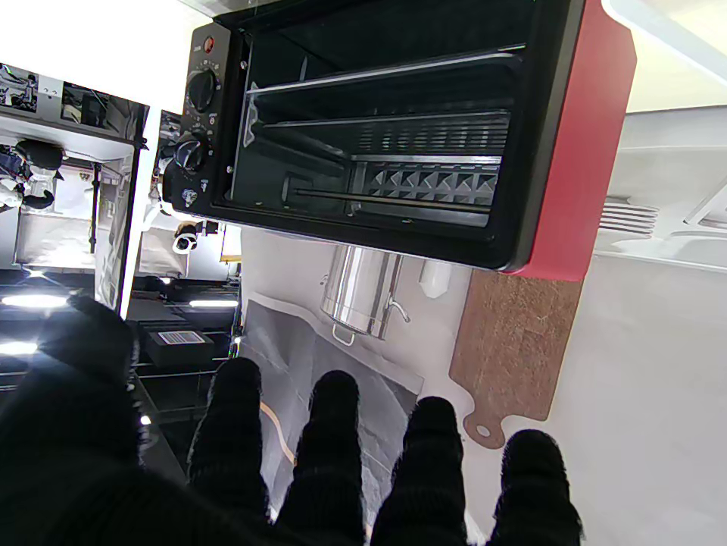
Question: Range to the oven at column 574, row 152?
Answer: 25 cm

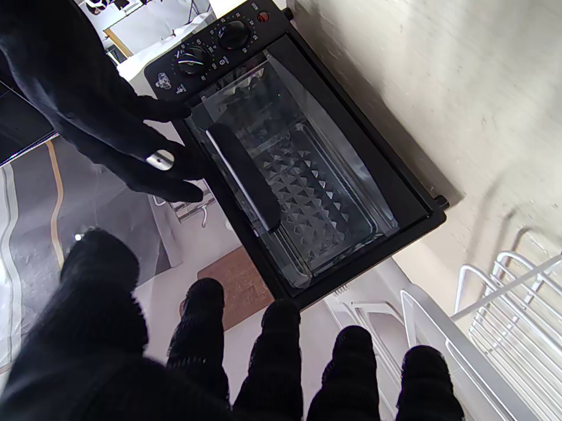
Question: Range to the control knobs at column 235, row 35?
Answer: 37 cm

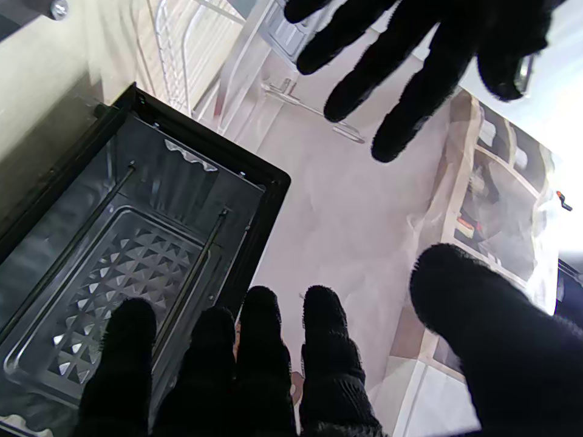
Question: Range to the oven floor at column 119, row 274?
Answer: 37 cm

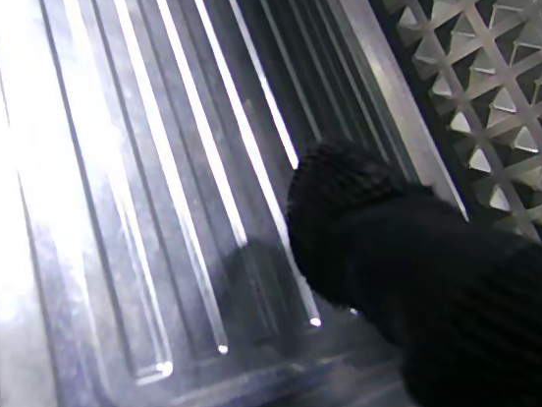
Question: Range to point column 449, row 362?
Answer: 7 cm

